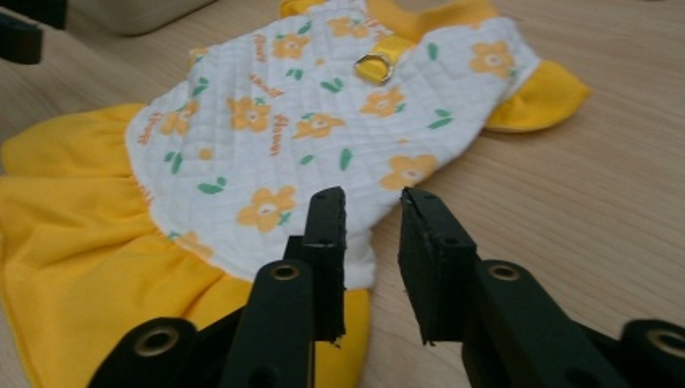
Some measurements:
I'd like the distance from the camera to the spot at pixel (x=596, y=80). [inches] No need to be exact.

9

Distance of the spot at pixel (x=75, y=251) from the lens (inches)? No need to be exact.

7

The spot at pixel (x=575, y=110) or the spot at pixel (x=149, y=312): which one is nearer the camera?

spot at pixel (x=149, y=312)

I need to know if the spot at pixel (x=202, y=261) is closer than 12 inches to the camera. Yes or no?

Yes

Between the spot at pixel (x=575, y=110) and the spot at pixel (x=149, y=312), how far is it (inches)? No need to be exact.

10

